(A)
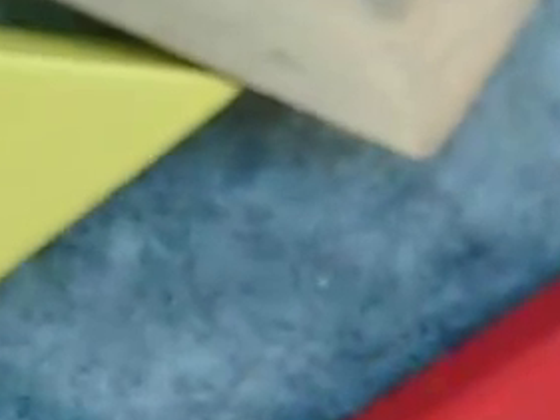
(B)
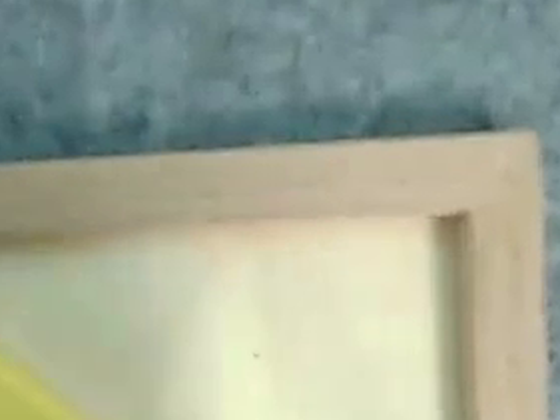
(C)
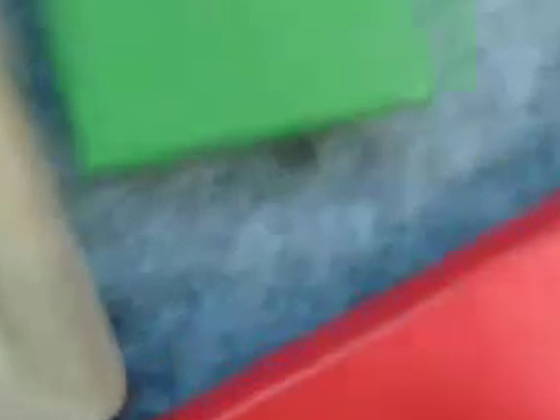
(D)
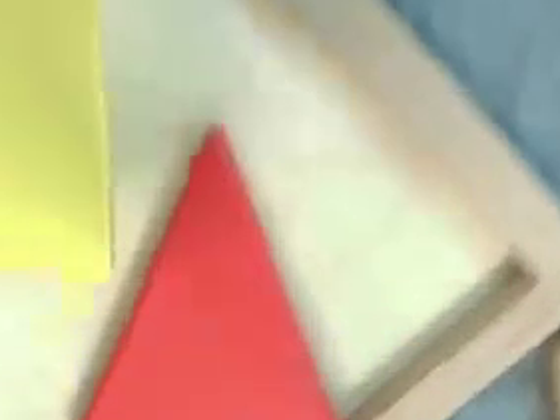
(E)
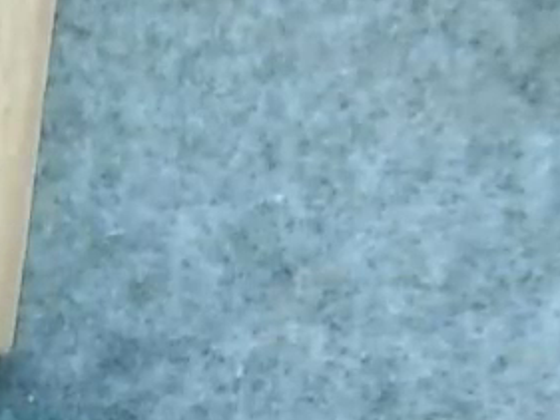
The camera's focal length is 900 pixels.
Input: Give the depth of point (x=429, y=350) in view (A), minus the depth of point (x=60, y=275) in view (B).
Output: -2.2 cm
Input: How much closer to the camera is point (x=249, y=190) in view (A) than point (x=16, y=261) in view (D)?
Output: 5.4 cm
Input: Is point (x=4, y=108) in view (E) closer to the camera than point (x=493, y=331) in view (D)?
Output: Yes
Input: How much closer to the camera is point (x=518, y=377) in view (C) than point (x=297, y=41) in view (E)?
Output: 5.4 cm
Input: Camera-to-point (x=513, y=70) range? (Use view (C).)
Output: 10.1 cm
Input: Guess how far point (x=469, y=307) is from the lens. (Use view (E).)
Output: 14.1 cm
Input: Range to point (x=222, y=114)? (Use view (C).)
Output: 8.9 cm
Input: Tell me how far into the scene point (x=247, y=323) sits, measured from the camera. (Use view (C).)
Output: 10.6 cm
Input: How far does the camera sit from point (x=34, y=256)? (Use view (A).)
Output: 9.4 cm
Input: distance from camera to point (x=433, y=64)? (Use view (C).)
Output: 10.0 cm
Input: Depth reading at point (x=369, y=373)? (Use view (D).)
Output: 16.8 cm
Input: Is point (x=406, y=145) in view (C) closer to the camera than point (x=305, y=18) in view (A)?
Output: No
